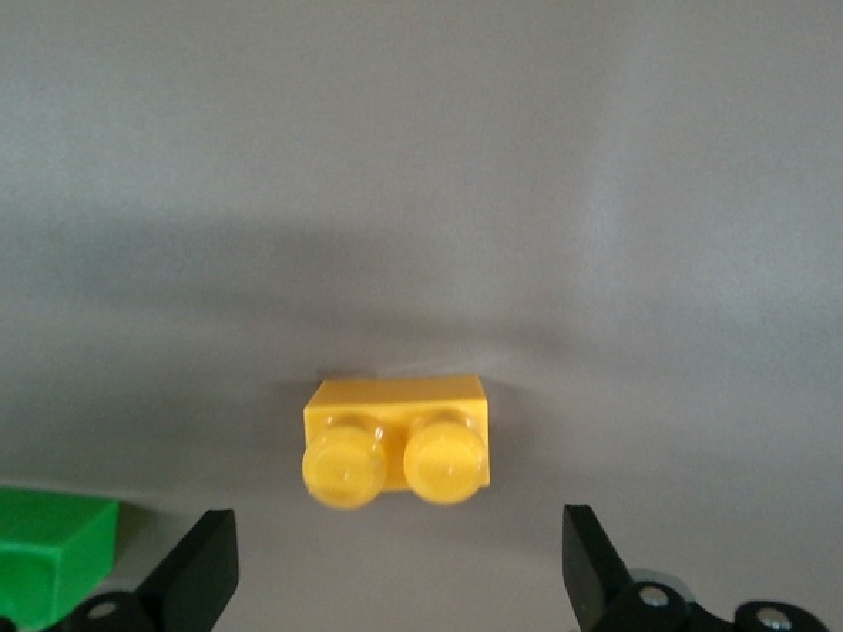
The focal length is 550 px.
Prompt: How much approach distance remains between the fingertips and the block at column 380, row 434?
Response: Around 3.0 cm.

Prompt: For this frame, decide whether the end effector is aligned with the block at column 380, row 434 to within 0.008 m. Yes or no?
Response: No.

